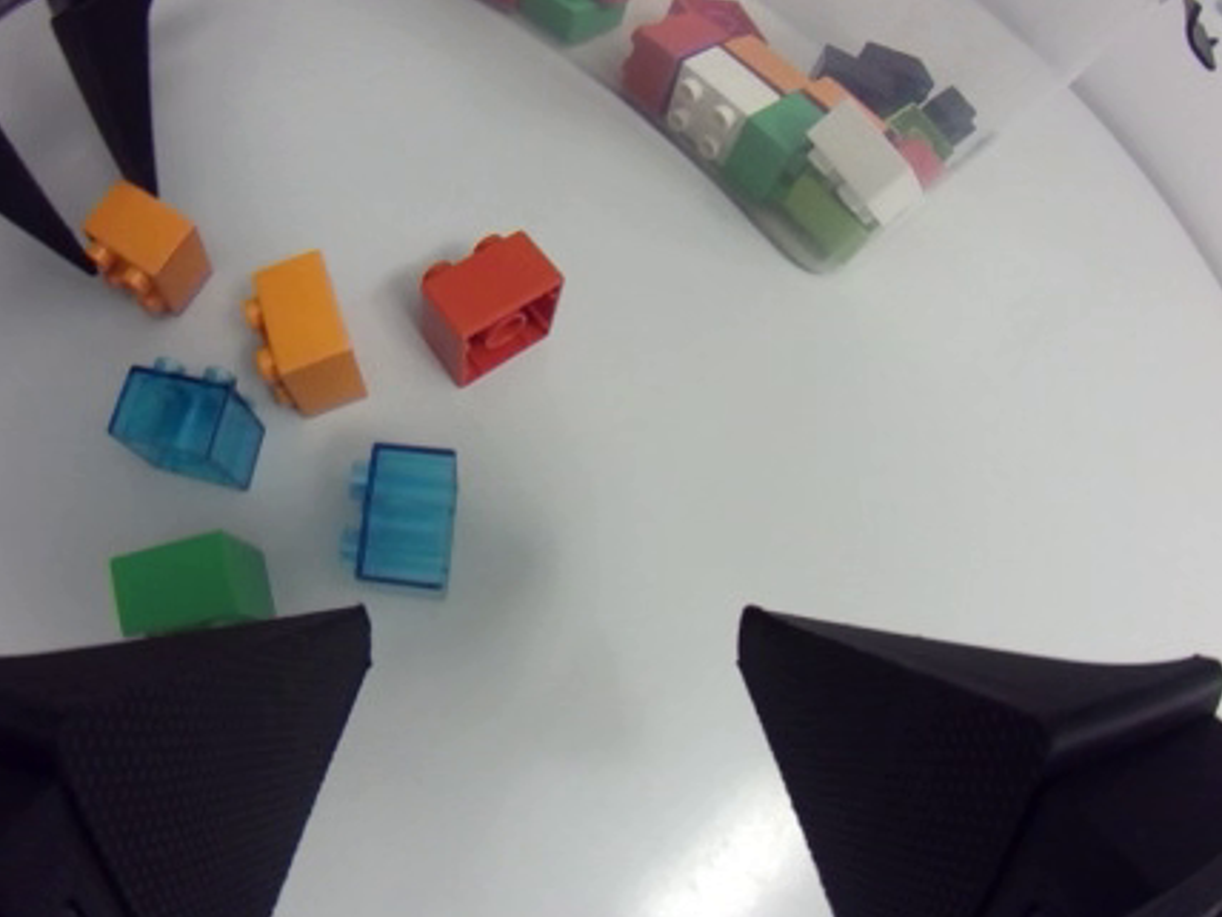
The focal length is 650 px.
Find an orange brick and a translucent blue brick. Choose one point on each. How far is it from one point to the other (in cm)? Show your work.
Orange brick: at (147, 249), depth ≈ 14.4 cm
Translucent blue brick: at (406, 484), depth ≈ 14.0 cm
Difference across the image ≈ 10.0 cm
Depth difference = 14.4 - 14.0 = 0.4 cm
Straight-line distance = √(difference across the image² + depth difference²) = √(10.0² + 0.4²) = 10.0 cm
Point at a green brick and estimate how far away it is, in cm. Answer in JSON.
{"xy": [192, 584], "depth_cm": 12.5}
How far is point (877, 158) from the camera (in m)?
0.15
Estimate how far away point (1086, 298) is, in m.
0.25
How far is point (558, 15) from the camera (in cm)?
21.0
